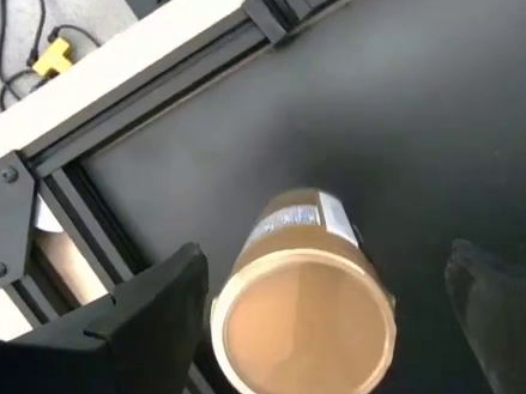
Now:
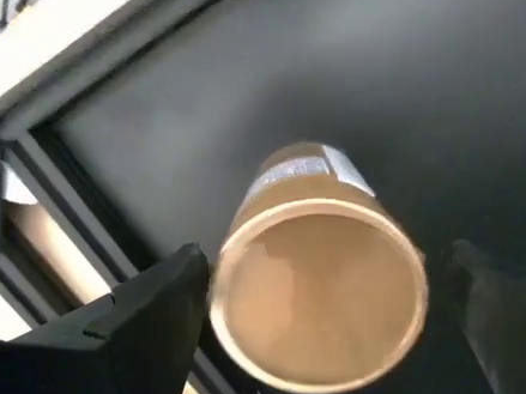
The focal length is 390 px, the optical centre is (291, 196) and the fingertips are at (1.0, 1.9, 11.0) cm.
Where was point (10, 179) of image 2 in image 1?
[41, 209]
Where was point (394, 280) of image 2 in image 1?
[368, 321]
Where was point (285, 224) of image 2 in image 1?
[279, 267]
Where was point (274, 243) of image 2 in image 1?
[269, 283]
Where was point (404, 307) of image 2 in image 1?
[375, 345]
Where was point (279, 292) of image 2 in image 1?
[272, 328]
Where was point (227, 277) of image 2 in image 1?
[227, 311]
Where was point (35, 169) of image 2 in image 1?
[64, 201]
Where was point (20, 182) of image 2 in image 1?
[50, 212]
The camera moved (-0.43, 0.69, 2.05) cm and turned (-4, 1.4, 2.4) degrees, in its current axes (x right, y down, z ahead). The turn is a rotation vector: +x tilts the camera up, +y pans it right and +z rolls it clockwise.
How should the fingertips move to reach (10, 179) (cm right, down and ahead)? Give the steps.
In image 1: (41, 209)
Lens distortion: small
Without the rotation = (41, 209) rotated by (4, -1.4, -2.4) degrees = (28, 193)
Disparity in x = 28 - 10 = 18 px
Pixels from centre = 28 - 291 = -263 px
Depth = (focal length · move right - pixels from centre · move ahead) / disparity = (390 · (-0.43) - (-263) · 2.05) / 18 = (-167.7 - (-539.15)) / 18 = 371.45 / 18 = 20.6 cm
Right of the camera ≈ -15.1 cm
Down from the camera ≈ -0.9 cm
Offset = (right, down, depth) - fingertips = (-15.1, -0.9, 20.6) - (1.0, 1.9, 11.0) = (-16.1, -2.8, 9.6) cm
Would the fingertips close on that exact spot? no
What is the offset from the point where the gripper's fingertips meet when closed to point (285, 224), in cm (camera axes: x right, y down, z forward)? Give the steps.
In image 1: (279, 267)
Lens distortion: small
Without the rotation = (279, 267) rotated by (4, -1.4, -2.4) degrees = (272, 240)
Disparity in y = 240 - 224 = 16 px
Pixels from centre = 240 - 196 = 44 px
Depth = (focal length · move down - pixels from centre · move ahead) / disparity = (390 · 0.69 - 44 · 2.05) / 16 = (269.1 - 90.2) / 16 = 178.9 / 16 = 11.2 cm
Right of the camera = (x - centre x) · depth / focal length = (285 - 291) · 11.2 / 390 = -0.2 cm
Down from the camera = (y - centre y) · depth / focal length = (224 - 196) · 11.2 / 390 = 0.8 cm
Offset = (right, down, depth) - fingertips = (-0.2, 0.8, 11.2) - (1.0, 1.9, 11.0) = (-1.2, -1.1, 0.2) cm
Would the fingertips close on that exact spot? maybe
